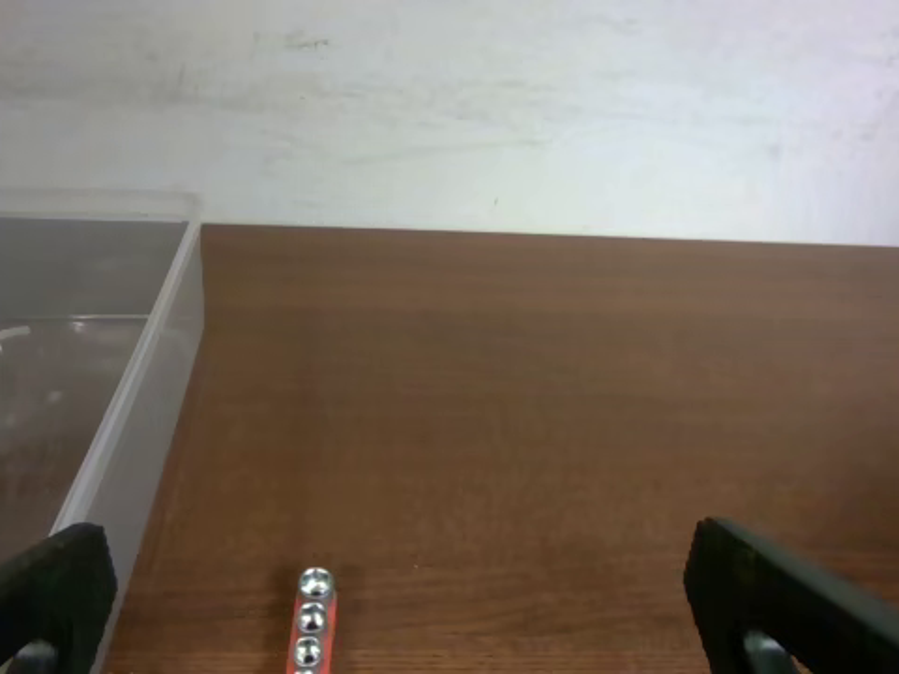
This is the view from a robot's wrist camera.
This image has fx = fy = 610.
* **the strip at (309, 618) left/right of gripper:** left
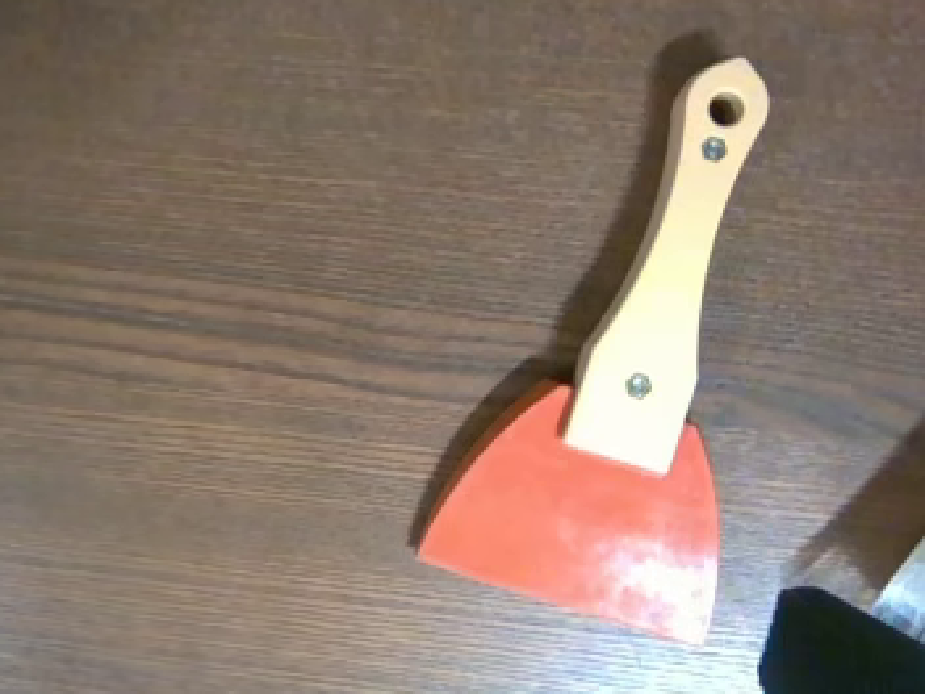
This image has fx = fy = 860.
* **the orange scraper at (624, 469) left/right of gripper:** right
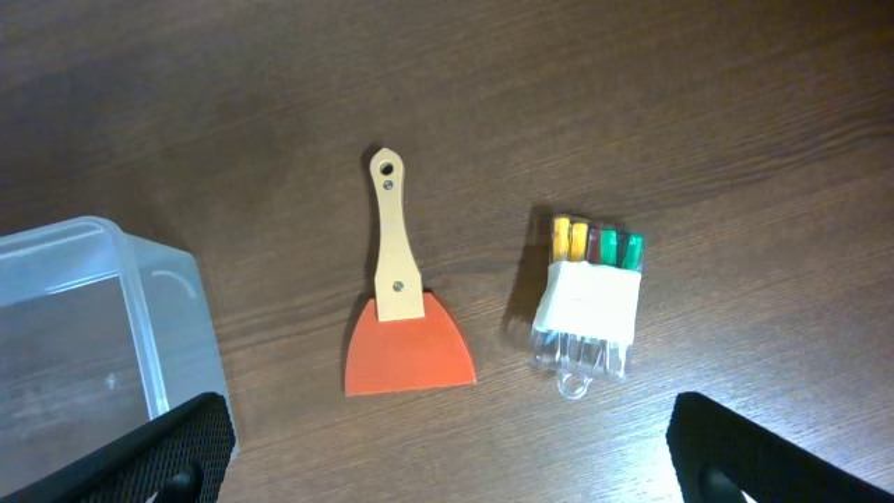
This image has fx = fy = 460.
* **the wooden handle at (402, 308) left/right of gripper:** left
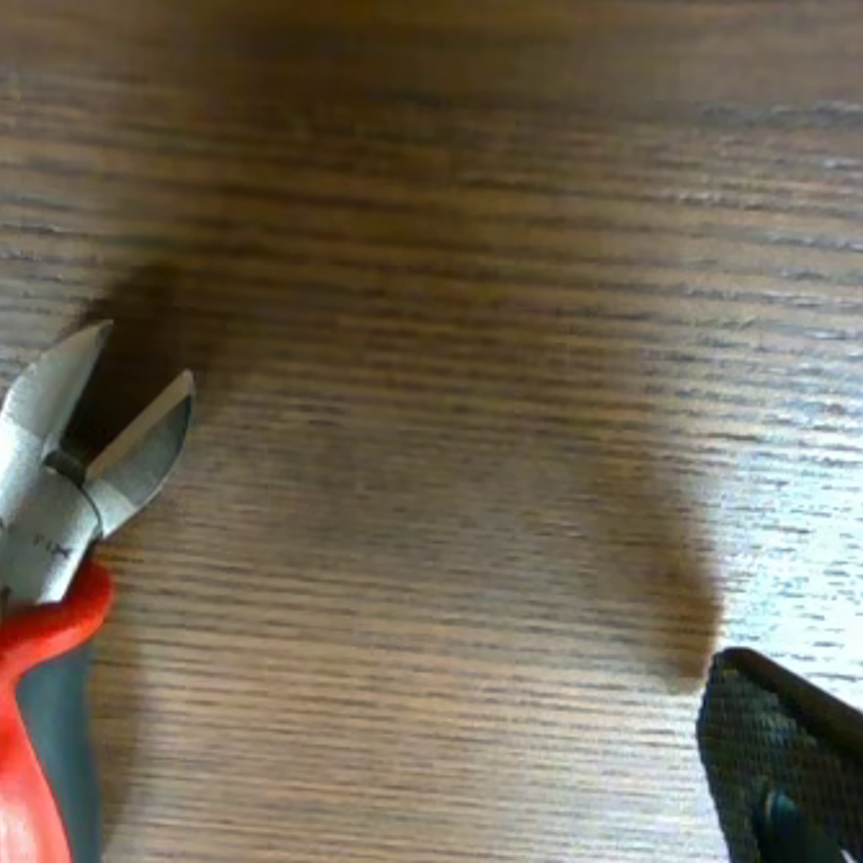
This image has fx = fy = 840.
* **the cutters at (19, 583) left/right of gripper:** left
